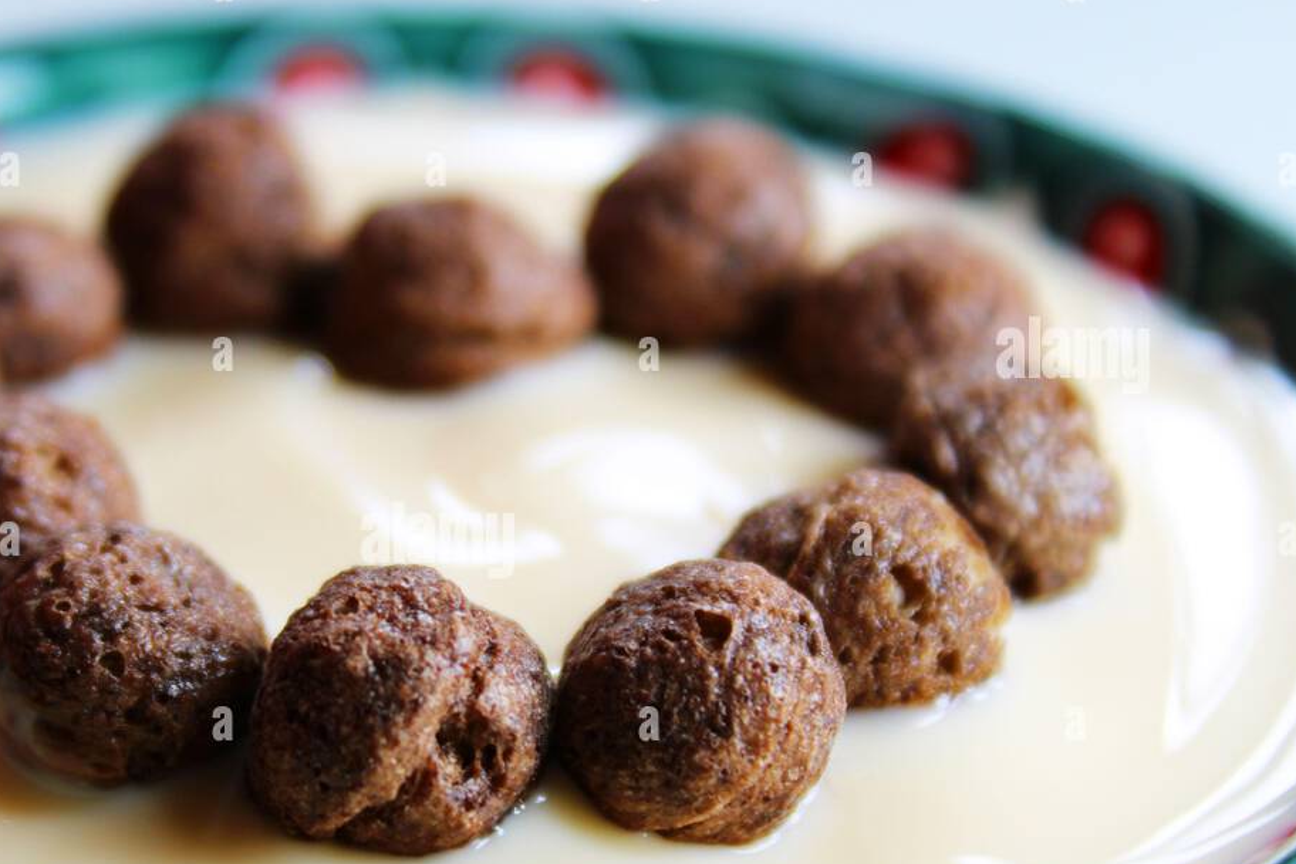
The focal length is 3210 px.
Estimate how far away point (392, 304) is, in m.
0.18
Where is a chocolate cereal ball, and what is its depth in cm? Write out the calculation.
Pixel: (395, 714)
Edges: (252, 762), (543, 670)
Size in the image = √((543 − 252)² + (762 − 670)²) = 305 px
Real size ≈ 1.4 cm
Depth = focal length × real size ÷ size in the image = 3210 × 1.4 ÷ 305 = 14.7 cm
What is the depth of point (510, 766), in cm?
14.3
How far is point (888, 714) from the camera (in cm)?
15.2
